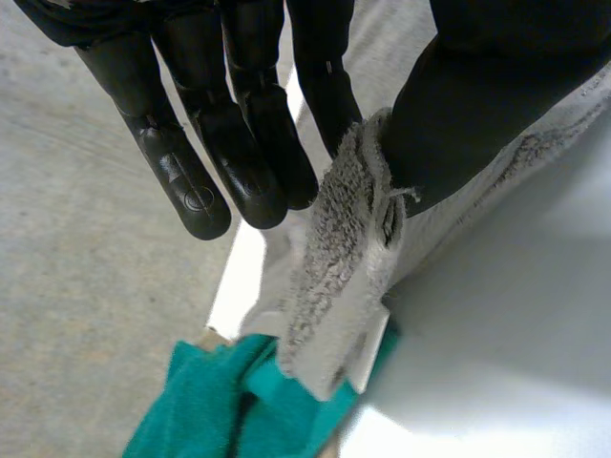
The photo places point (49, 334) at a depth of 56.2cm.
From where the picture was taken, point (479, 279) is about 18.1cm away.
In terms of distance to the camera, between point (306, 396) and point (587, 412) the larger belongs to point (306, 396).
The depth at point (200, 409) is 30.1cm.
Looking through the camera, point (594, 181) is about 15.8cm away.
